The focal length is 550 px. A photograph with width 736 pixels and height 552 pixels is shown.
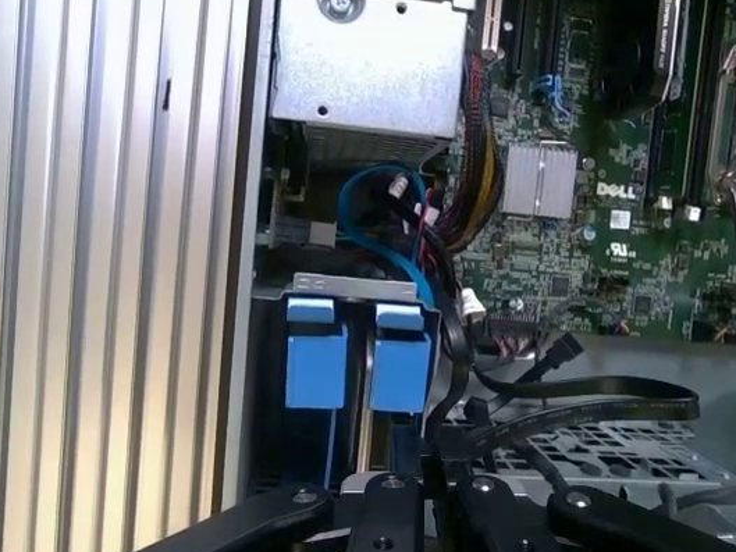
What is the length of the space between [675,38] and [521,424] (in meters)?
0.208

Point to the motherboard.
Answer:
(630, 216)

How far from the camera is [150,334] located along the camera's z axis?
337 mm

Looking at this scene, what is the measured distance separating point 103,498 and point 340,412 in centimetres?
20.9

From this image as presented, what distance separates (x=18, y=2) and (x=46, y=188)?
0.107 m

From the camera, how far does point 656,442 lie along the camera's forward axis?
1.095ft

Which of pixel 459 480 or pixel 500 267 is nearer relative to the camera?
pixel 459 480

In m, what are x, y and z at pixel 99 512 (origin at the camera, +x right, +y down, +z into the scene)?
(-0.166, 0.147, 0.341)

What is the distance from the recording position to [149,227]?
1.095 ft

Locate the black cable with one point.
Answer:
[592, 387]

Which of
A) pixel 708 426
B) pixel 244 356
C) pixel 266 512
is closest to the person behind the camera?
pixel 266 512

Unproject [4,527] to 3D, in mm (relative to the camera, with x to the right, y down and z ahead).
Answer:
(-221, 153, 335)

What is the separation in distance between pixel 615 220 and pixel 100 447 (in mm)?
349

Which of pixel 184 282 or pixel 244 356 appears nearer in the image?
pixel 244 356

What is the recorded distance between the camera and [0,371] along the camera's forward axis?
0.329m

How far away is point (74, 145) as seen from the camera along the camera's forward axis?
326mm

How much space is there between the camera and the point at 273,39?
17.5 centimetres

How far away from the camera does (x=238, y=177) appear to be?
0.174 metres

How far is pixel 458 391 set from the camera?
23.7cm
